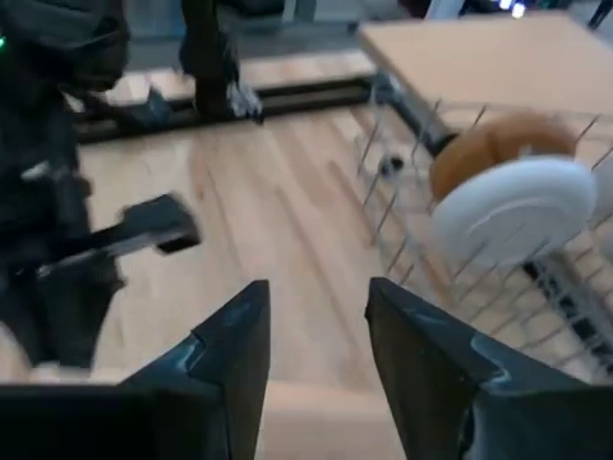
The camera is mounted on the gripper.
Who's farther from the camera here, point (188,133) or point (314,65)?
point (314,65)

please estimate depth for point (479,226)
[centimetres] Round it. Just the number.
48

Is the gap between the camera and point (150,30) smaller than 370 centimetres? Reply YES or NO.
YES

